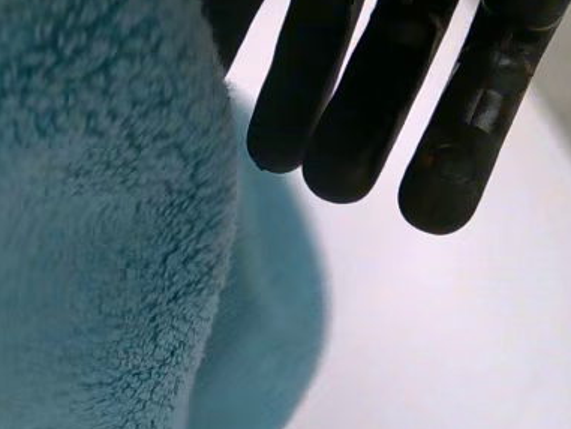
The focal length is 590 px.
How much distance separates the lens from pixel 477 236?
18.48 inches

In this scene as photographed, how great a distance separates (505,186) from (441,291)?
0.18 meters

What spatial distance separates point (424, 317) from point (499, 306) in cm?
9.1

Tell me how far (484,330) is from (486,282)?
4.4 cm

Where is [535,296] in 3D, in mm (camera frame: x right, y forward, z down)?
(198, 478, 65)

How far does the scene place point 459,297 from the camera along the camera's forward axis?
41.2 cm

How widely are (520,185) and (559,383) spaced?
7.39 inches

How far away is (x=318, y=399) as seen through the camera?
0.971 ft

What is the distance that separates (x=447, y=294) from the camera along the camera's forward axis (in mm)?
404

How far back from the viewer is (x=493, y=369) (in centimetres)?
39.8

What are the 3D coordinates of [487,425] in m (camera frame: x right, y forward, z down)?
(0.125, 0.372, 0.131)

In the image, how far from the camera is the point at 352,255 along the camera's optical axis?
0.37m

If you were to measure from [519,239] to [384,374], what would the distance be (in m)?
0.24

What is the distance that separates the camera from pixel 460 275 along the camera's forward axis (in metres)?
0.43

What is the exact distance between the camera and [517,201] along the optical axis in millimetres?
538

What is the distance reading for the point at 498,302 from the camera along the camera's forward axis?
17.29 inches

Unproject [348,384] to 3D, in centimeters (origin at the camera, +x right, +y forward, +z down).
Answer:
(3.3, 31.3, 9.0)
